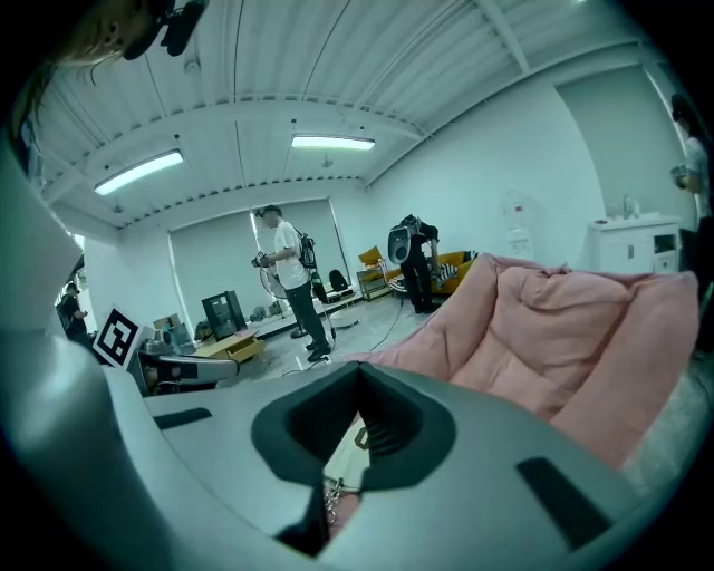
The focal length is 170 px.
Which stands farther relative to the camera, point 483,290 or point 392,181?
point 392,181

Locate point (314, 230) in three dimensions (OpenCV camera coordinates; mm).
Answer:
(-959, -1114, 3464)

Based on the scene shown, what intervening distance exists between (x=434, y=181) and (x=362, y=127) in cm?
142.4

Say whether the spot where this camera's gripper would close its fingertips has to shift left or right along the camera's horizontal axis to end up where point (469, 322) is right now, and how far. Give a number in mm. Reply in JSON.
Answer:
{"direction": "right", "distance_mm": 364}

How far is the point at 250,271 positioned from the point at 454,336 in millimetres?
3387

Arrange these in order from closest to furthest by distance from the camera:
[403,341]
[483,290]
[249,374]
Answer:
[483,290], [403,341], [249,374]

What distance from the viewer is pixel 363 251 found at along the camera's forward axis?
3.917m

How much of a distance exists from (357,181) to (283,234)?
300.2 centimetres

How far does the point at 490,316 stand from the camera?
44.2 cm

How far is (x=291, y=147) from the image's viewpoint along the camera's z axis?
2.006 m

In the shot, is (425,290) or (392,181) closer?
(425,290)

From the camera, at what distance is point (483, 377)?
38.2 centimetres

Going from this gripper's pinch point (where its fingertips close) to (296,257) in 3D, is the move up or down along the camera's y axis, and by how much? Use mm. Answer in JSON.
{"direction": "up", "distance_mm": 309}

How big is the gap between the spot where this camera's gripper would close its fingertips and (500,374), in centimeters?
49.4

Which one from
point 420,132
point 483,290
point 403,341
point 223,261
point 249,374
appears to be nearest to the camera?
point 483,290

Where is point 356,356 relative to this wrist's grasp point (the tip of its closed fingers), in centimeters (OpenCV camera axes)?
(-0.1, 23.2, 50.5)

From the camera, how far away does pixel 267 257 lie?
1.567 m

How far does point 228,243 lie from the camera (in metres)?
2.659

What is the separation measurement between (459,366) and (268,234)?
11.568 feet

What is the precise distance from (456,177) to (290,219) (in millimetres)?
3114

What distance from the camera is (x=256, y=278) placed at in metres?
2.937

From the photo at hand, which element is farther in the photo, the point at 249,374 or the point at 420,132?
the point at 420,132

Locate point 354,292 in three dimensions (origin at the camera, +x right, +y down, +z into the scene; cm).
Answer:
(-7.0, 16.9, 262.7)

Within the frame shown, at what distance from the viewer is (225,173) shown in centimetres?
194.5

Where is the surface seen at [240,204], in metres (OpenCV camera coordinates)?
(-2.225, -1.459, 2.618)

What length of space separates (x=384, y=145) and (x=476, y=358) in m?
3.405

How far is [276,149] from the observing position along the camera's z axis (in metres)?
1.931
